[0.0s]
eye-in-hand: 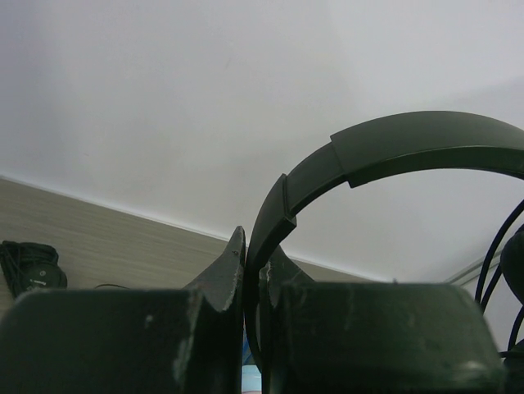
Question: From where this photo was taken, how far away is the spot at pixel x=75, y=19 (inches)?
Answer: 17.4 inches

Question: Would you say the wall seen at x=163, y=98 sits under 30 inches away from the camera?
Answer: yes

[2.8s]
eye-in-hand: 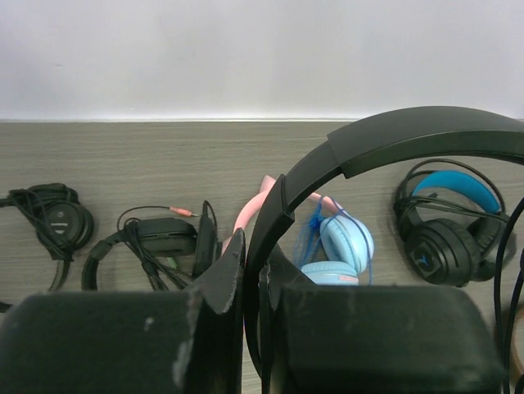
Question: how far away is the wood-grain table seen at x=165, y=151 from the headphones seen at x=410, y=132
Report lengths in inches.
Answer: 20.8 inches

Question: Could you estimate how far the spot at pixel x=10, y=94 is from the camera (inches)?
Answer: 20.5 inches

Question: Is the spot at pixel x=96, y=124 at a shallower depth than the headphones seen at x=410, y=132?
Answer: no

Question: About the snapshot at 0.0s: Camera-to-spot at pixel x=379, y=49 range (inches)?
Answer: 18.8 inches

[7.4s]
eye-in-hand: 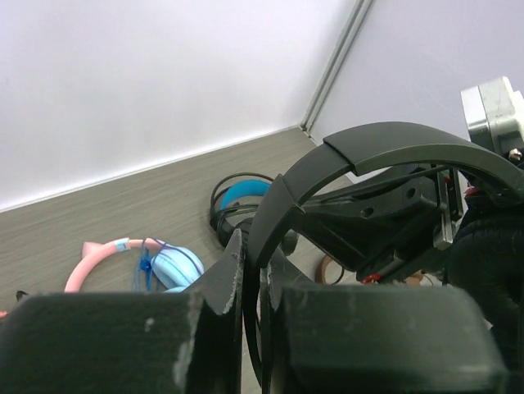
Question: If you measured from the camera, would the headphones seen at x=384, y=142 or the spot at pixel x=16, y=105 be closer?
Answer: the headphones seen at x=384, y=142

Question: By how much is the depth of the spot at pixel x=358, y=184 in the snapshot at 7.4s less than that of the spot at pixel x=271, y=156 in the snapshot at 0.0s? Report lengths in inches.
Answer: 14.2 inches

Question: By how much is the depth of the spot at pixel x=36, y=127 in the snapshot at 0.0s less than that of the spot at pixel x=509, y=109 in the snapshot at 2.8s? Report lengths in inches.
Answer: 4.2 inches

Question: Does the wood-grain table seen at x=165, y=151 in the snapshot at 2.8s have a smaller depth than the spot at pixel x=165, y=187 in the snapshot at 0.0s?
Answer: yes

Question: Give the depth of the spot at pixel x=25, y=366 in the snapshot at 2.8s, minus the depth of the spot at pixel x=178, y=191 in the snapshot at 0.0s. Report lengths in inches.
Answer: -25.1 inches

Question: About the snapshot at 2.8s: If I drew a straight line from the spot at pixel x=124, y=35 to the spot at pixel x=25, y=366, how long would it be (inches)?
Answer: 20.1 inches

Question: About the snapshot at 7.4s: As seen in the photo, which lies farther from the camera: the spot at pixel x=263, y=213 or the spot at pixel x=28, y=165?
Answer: the spot at pixel x=28, y=165

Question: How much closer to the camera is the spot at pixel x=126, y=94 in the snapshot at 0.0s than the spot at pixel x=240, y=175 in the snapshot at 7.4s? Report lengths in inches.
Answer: 8.8 inches

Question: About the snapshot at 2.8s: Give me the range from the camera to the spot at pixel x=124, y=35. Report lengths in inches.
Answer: 17.5 inches

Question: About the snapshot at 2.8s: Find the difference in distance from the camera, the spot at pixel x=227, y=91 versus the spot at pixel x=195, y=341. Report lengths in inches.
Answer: 20.6 inches

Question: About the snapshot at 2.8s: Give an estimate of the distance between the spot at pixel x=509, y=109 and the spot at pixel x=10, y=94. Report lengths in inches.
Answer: 37.1 inches

